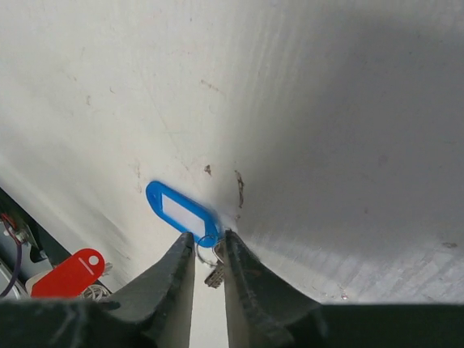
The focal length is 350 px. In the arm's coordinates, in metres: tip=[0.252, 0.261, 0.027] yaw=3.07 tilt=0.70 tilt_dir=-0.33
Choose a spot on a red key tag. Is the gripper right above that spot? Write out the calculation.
Red key tag: at (68, 273)
Where the gripper would land: (224, 225)
Gap right in the picture ≈ -0.087 m
Gap up in the picture ≈ -0.064 m
Picture right, in the arm's axes = (cos(yaw), sin(yaw)) = (cos(3.07), sin(3.07)) = (-0.997, 0.072)
Picture up, in the arm's axes = (-sin(yaw), cos(yaw)) = (-0.072, -0.997)
Move = gap right × picture right + gap up × picture up = -0.087 × (-0.997, 0.072) + (-0.064) × (-0.072, -0.997) = (0.091, 0.058) m
Target = tip + move = (0.252, 0.261) + (0.091, 0.058) = (0.343, 0.319) m
Distance to move = √(0.091² + 0.058²) = 0.108 m
Lined up (within 0.02 m)? 0.108 ≥ 0.02, so no
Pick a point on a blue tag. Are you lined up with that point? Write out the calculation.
Blue tag: at (182, 211)
Where the gripper would land: (224, 225)
Gap right in the picture ≈ -0.023 m
Gap up in the picture ≈ -0.004 m
Picture right, in the arm's axes = (cos(yaw), sin(yaw)) = (cos(3.07), sin(3.07)) = (-0.997, 0.072)
Picture up, in the arm's axes = (-sin(yaw), cos(yaw)) = (-0.072, -0.997)
Move = gap right × picture right + gap up × picture up = -0.023 × (-0.997, 0.072) + (-0.004) × (-0.072, -0.997) = (0.023, 0.002) m
Target = tip + move = (0.252, 0.261) + (0.023, 0.002) = (0.275, 0.263) m
Distance to move = √(0.023² + 0.002²) = 0.023 m
Lined up (within 0.02 m)? 0.023 ≥ 0.02, so no
